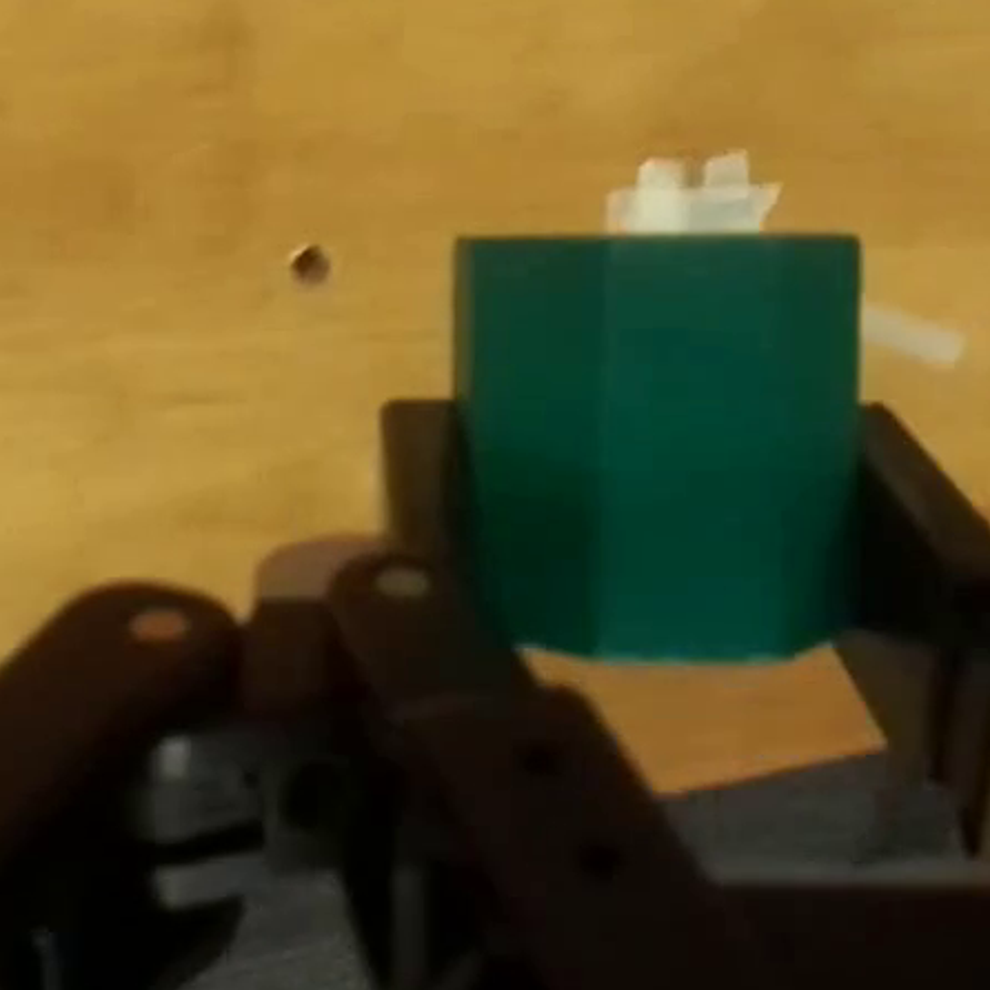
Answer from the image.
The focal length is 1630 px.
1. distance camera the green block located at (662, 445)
0.15 m
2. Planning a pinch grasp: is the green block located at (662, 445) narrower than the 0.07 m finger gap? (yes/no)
Yes
